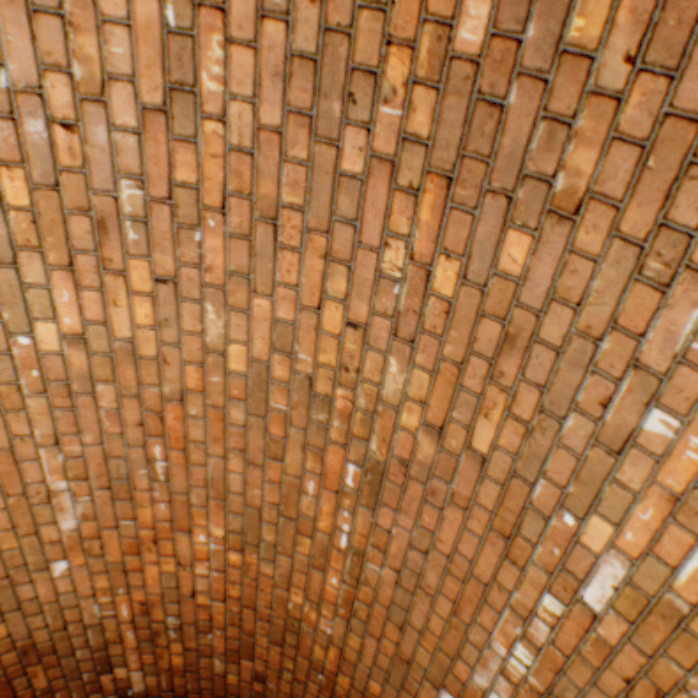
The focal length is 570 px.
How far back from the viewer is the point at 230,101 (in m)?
1.72

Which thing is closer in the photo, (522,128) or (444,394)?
(522,128)

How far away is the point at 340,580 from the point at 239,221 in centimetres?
194

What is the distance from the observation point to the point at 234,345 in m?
2.29

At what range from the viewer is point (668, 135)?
4.11 feet

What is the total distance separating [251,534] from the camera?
3017 millimetres

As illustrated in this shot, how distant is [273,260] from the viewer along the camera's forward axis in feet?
6.63

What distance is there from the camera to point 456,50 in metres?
1.44

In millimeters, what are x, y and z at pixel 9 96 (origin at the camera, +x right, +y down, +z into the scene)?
(-1032, -778, 1739)

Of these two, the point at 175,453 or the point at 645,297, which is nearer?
the point at 645,297

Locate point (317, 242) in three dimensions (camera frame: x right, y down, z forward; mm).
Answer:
(-104, -370, 1929)

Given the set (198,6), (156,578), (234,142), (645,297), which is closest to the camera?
(645,297)

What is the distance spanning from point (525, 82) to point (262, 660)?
3.72 m

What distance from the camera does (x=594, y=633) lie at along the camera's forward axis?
199 centimetres

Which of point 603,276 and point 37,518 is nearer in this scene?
point 603,276

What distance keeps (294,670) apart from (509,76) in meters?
3.65

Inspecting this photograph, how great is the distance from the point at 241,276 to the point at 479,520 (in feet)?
4.26

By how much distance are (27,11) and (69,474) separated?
198 centimetres

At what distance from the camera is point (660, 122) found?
1.25m

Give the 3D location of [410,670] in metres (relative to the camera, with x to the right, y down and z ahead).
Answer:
(0.33, 1.65, 3.00)

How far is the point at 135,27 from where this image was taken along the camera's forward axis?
163 cm

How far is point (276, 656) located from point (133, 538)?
4.24 ft

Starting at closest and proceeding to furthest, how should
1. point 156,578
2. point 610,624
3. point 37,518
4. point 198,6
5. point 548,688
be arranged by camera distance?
point 198,6, point 610,624, point 548,688, point 37,518, point 156,578
